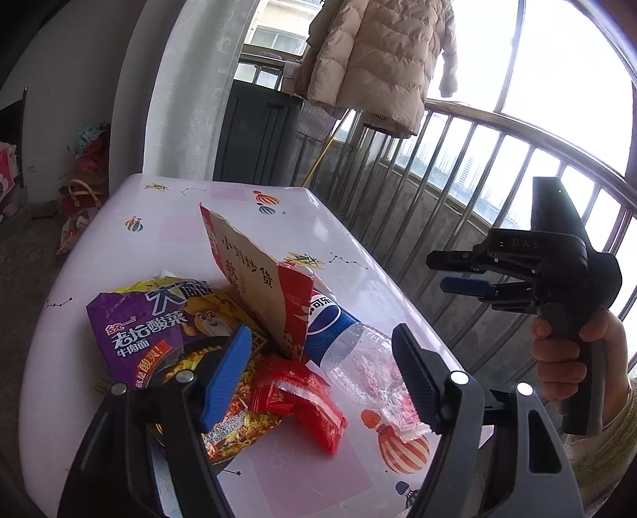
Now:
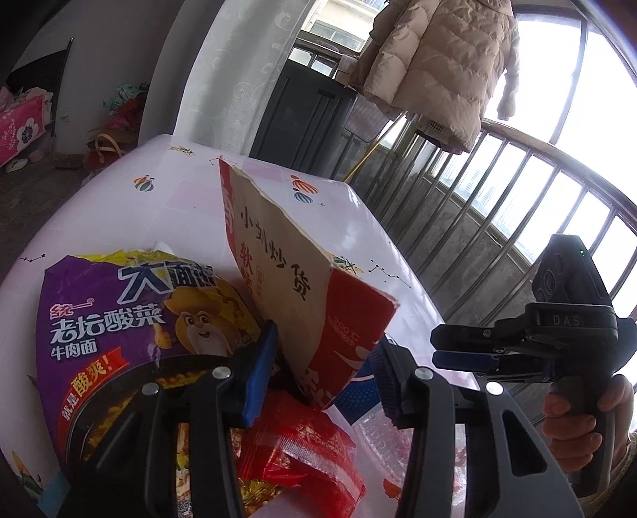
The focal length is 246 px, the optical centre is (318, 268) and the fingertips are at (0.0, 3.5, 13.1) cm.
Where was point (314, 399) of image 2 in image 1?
[293, 354]
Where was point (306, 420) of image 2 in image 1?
[289, 368]
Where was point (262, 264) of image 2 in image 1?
[242, 271]
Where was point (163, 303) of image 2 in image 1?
[183, 309]
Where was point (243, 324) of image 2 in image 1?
[237, 315]
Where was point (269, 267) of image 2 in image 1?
[247, 272]
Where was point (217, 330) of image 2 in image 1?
[221, 320]
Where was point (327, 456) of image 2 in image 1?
[307, 388]
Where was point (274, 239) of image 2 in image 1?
[247, 254]
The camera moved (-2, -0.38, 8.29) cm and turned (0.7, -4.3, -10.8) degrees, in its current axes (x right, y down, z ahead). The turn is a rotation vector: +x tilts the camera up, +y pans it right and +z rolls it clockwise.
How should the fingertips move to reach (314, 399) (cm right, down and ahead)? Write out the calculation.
Same point in image 1: (293, 354)
Lens distortion: too large to triangulate
Estimated depth ≈ 14.0 cm
Right of the camera ≈ -0.3 cm
Down from the camera ≈ 8.3 cm
From the fingertips = (right, down, depth) - fingertips = (-0.3, 8.3, 14.0) - (0.0, 3.5, 13.1) = (-0.3, 4.8, 0.9) cm
If I closed now, would that point be between the fingertips? no
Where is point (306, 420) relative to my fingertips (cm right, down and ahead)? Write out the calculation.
Same point in image 1: (289, 368)
Lens distortion: too large to triangulate
Estimated depth ≈ 12.7 cm
Right of the camera ≈ -0.7 cm
Down from the camera ≈ 9.1 cm
From the fingertips = (right, down, depth) - fingertips = (-0.7, 9.1, 12.7) - (0.0, 3.5, 13.1) = (-0.7, 5.6, -0.4) cm
If I closed now, would that point be between the fingertips? no
